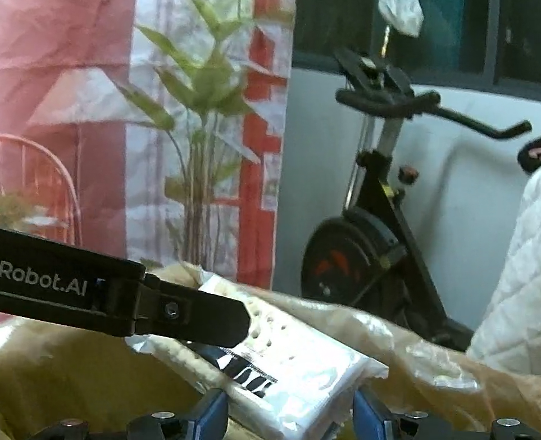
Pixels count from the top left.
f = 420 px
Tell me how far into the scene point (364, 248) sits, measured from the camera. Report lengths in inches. Around 44.4 inches.
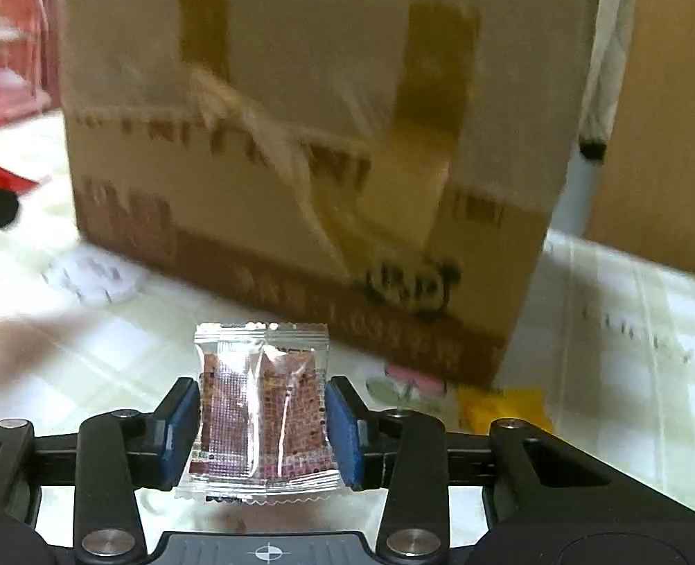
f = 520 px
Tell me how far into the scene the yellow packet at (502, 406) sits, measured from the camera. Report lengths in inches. Around 9.4 inches.
